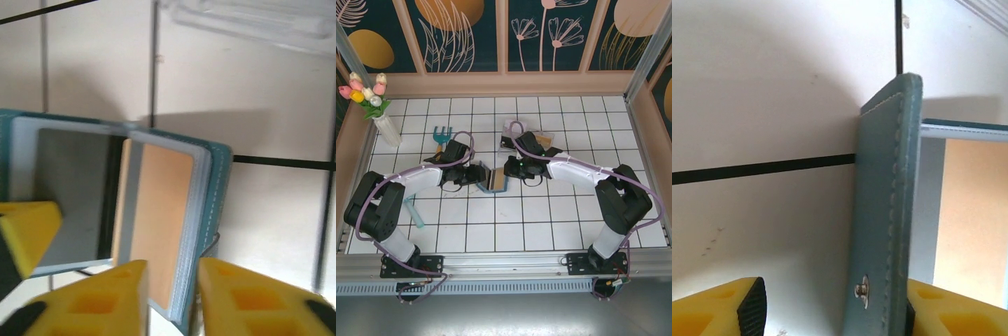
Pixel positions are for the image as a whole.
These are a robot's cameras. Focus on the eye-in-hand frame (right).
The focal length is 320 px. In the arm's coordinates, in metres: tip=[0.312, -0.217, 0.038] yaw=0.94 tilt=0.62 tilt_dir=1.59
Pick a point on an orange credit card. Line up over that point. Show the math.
Orange credit card: pixel (976, 216)
Going straight down, the gripper lands at: (787, 260)
Error right in the image ≈ 0.077 m
Error up in the image ≈ 0.014 m
Image right, in the arm's axes = (cos(yaw), sin(yaw)) = (cos(0.94), sin(0.94)) = (0.590, 0.808)
Image up, in the arm's axes = (-sin(yaw), cos(yaw)) = (-0.808, 0.590)
Move = error right × image right + error up × image up = 0.077 × (0.590, 0.808) + 0.014 × (-0.808, 0.590) = (0.034, 0.070) m
New position = tip + move = (0.312, -0.217) + (0.034, 0.070) = (0.346, -0.147) m
Distance to move = √(0.034² + 0.070²) = 0.078 m
Lined up to begin with (within 0.02 m)? 0.078 ≥ 0.02, so no
